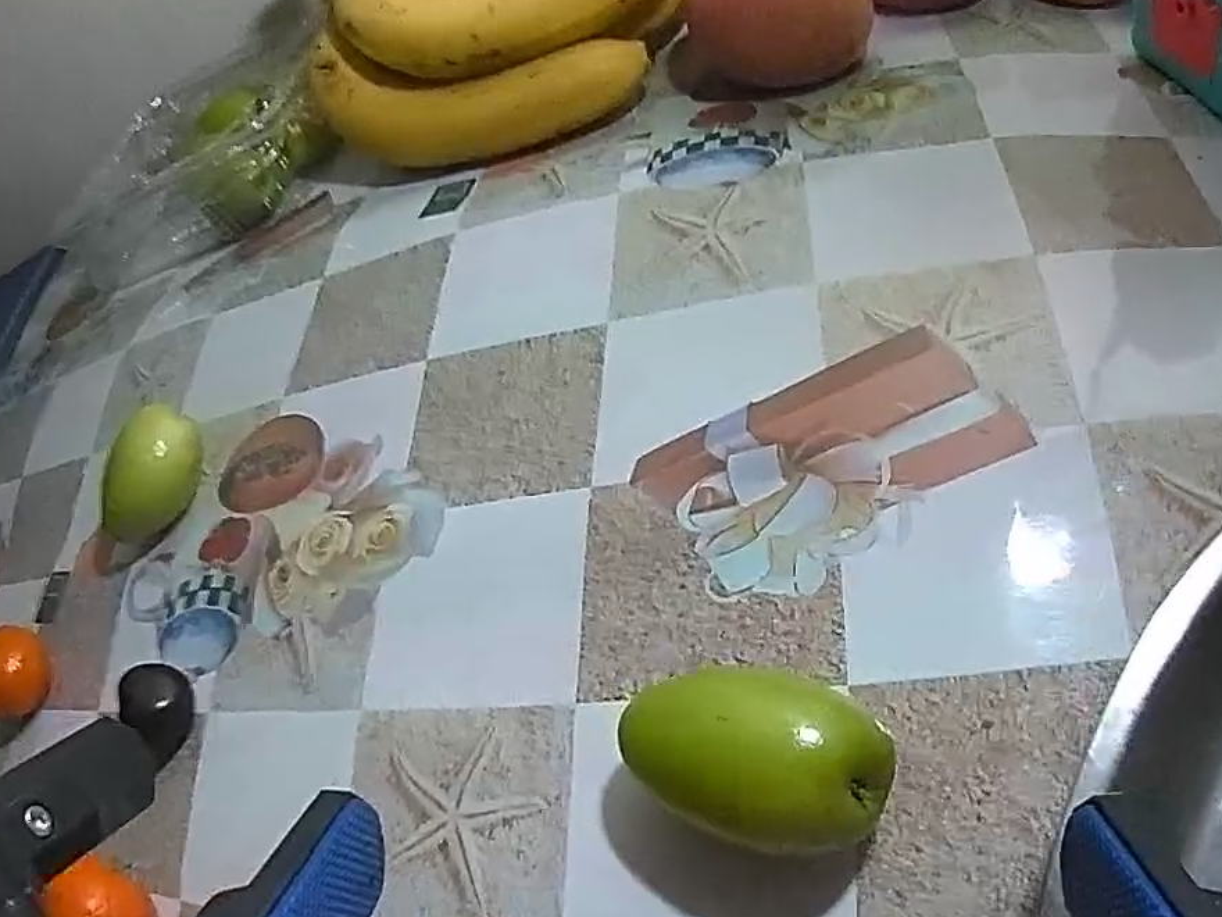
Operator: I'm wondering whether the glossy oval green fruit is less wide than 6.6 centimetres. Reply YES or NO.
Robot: YES
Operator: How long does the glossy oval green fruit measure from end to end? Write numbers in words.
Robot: Six centimetres
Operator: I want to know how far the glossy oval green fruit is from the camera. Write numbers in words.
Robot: Sixteen centimetres
